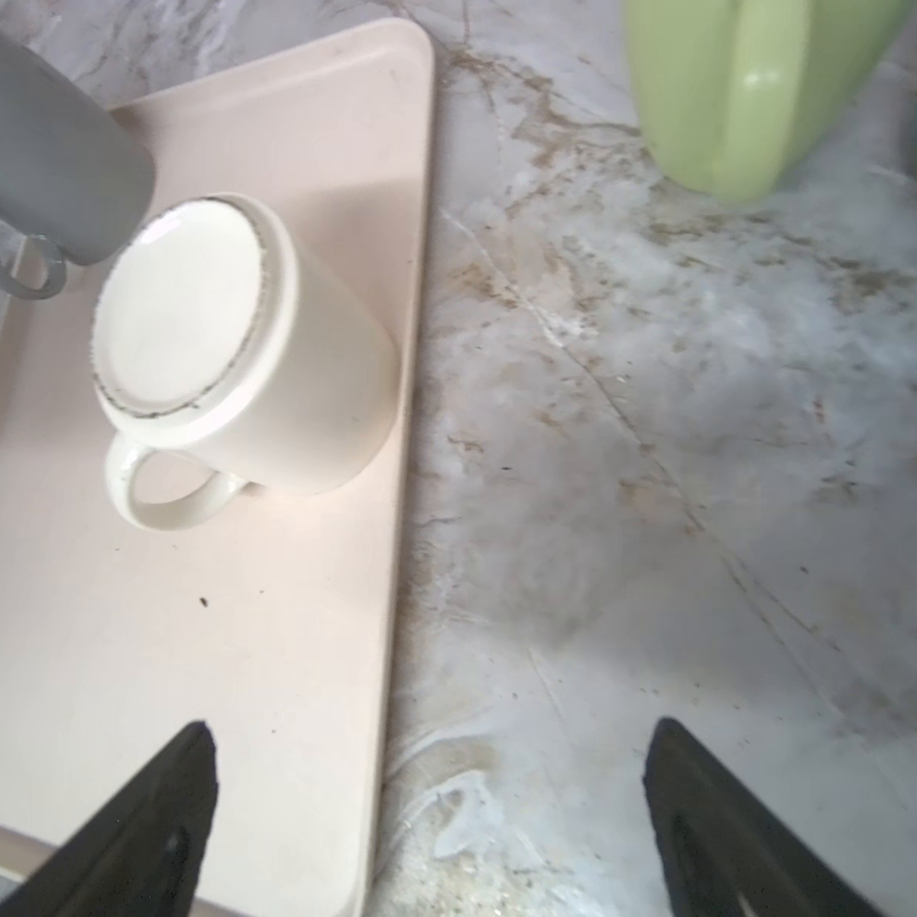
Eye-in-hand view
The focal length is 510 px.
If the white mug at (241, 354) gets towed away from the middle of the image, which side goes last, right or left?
right

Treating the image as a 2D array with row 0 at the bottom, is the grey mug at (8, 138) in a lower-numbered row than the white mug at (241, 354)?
no

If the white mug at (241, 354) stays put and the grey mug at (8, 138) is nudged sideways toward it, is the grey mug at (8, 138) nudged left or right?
right

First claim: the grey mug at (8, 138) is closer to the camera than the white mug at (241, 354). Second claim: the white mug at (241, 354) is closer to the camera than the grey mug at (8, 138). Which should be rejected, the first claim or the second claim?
the first claim

